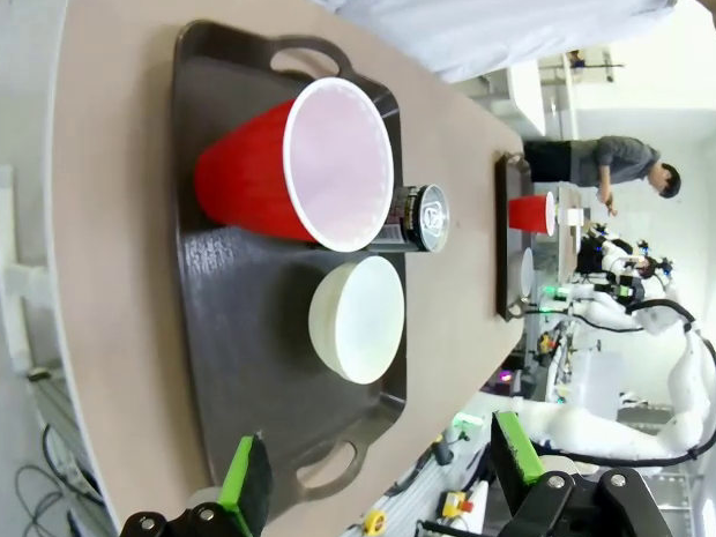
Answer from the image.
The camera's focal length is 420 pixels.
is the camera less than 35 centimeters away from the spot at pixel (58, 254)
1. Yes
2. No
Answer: 1. Yes
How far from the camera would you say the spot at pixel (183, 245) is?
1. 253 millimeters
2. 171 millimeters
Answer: 1. 253 millimeters
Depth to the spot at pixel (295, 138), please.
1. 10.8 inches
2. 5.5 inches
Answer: 1. 10.8 inches
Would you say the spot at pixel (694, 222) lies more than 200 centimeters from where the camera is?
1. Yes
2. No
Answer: 1. Yes
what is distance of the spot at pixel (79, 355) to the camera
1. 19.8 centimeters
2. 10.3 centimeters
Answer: 1. 19.8 centimeters
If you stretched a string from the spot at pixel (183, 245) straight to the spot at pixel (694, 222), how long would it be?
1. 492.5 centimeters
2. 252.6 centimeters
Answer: 1. 492.5 centimeters
